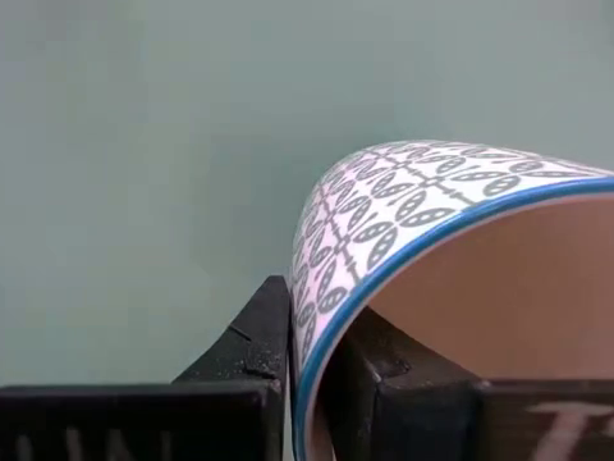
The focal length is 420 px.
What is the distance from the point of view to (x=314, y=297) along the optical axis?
8.0cm

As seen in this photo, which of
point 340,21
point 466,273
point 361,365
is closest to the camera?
point 361,365

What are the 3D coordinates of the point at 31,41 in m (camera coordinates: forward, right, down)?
(0.195, -0.139, -0.095)

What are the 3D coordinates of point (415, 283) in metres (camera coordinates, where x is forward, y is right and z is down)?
(0.131, 0.033, 0.016)

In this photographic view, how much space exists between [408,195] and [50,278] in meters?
0.204

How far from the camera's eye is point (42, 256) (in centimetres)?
20.9

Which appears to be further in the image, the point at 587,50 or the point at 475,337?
the point at 587,50

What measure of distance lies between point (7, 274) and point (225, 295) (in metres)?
0.120

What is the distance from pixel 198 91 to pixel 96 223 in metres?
0.086

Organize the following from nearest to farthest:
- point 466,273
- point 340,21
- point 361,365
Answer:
point 361,365 → point 466,273 → point 340,21

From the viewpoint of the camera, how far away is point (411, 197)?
8.5cm

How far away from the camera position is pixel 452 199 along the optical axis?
7.5cm

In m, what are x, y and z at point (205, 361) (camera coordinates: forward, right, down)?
(0.062, -0.016, 0.020)

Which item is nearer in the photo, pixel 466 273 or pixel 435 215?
pixel 435 215

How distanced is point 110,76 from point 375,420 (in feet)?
0.668

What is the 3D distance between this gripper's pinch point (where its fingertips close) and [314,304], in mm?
31

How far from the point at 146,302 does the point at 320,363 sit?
0.169 m

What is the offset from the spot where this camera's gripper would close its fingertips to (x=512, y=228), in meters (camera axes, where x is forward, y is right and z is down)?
(0.012, 0.057, -0.019)

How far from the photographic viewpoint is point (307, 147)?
207 mm

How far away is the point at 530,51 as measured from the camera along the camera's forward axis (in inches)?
8.12

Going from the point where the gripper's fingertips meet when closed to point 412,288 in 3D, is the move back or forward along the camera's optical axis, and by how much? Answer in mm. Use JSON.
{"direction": "forward", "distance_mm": 21}

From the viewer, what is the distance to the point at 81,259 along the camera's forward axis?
21.0cm

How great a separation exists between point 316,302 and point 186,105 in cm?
15.8

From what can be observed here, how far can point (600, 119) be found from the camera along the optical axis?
212 mm

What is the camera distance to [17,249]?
0.208m

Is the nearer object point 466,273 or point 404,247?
point 404,247

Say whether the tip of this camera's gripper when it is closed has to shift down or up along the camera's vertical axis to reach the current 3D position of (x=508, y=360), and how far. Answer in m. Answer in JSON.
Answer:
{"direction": "down", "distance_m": 0.020}
